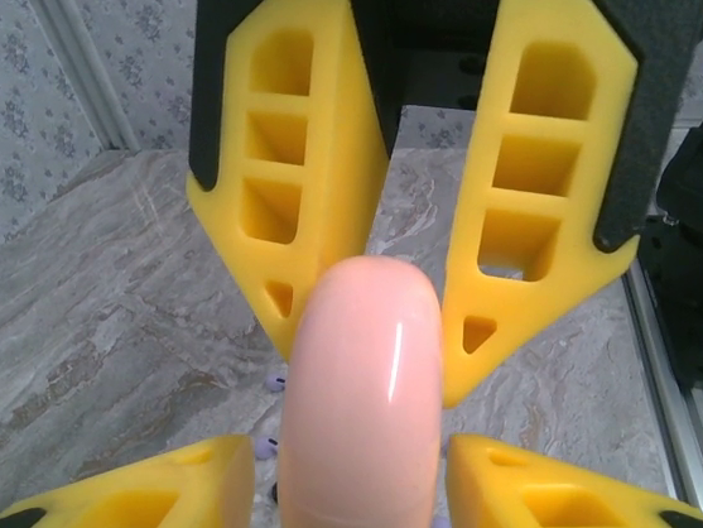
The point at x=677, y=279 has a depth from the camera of 41 cm.
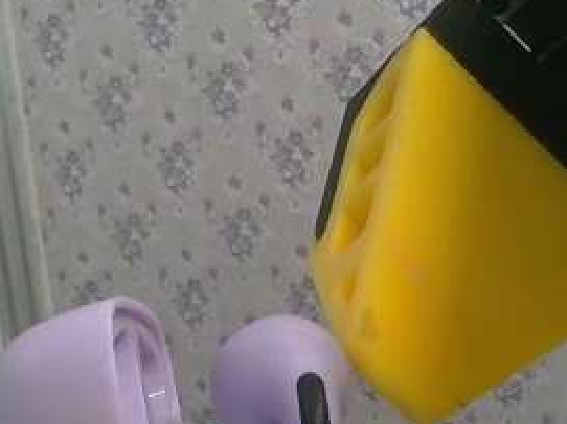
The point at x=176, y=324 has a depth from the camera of 79 cm.
